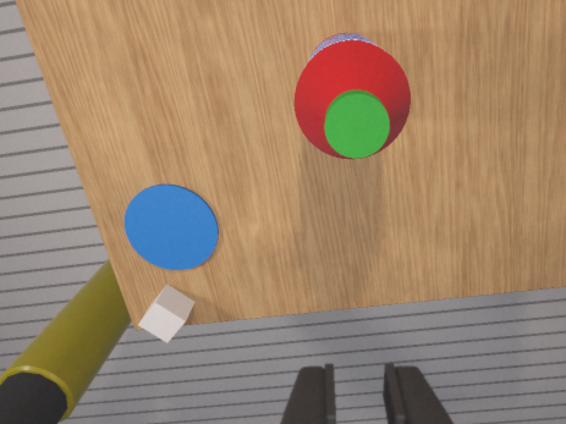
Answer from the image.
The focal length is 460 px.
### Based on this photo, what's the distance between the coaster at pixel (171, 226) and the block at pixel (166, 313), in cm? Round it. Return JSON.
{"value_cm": 9}

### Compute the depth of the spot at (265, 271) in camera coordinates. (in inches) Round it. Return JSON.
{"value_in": 19}

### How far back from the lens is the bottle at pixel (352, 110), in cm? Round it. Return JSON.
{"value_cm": 21}

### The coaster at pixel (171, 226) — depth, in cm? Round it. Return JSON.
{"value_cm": 47}

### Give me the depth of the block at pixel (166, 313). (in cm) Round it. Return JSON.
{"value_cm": 47}

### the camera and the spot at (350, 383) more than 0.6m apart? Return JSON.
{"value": true}

